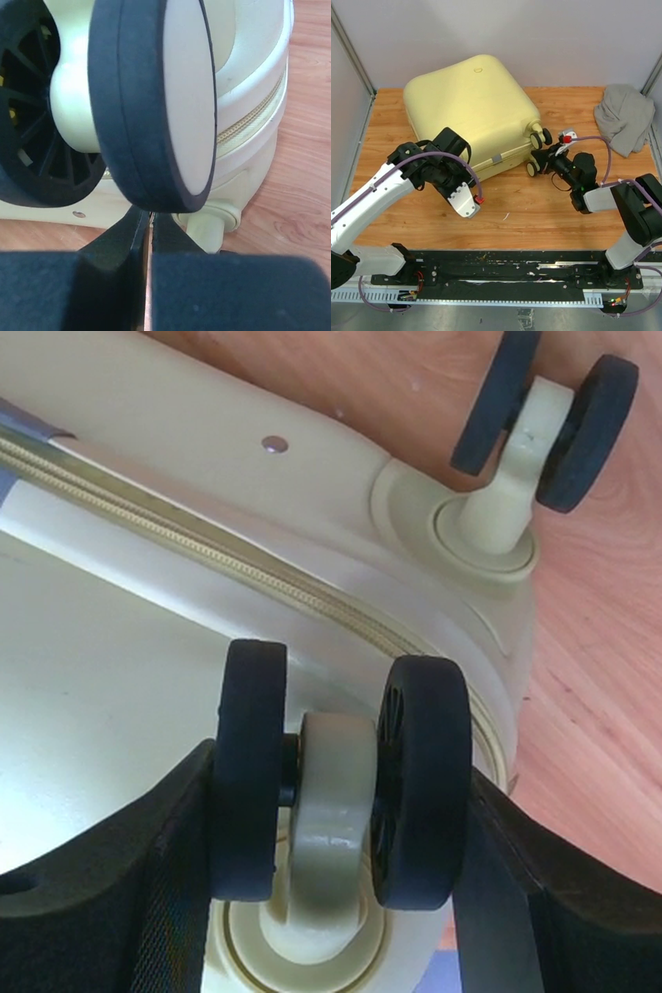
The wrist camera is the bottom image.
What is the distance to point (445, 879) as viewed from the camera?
12.0 cm

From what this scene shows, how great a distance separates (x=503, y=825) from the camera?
10.2 centimetres

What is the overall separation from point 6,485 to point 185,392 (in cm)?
8.3

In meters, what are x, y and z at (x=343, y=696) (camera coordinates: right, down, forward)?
(0.003, 0.009, 0.178)

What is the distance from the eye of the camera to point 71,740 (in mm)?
180

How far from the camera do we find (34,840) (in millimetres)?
174

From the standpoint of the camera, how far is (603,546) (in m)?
0.302

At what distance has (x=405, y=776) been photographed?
0.118 metres

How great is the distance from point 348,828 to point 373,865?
0.046ft

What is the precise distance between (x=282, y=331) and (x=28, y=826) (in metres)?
0.228

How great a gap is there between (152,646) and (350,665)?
0.056 meters

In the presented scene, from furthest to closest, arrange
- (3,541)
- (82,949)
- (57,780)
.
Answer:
(3,541)
(57,780)
(82,949)

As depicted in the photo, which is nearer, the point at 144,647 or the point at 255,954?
the point at 255,954

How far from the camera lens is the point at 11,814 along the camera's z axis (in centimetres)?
17.6

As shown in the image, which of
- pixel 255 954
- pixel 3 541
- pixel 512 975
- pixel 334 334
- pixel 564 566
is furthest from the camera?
pixel 564 566

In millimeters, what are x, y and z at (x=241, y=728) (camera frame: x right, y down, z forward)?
(-15, 12, 119)

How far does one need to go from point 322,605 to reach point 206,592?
0.034m

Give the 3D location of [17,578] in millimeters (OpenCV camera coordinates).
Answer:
(-92, -24, 201)

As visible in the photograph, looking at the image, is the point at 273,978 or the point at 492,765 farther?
the point at 492,765

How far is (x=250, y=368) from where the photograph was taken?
12.37 inches

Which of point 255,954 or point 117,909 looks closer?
point 117,909

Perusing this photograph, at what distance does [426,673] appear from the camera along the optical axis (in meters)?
0.127

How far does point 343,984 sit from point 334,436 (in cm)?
19.4
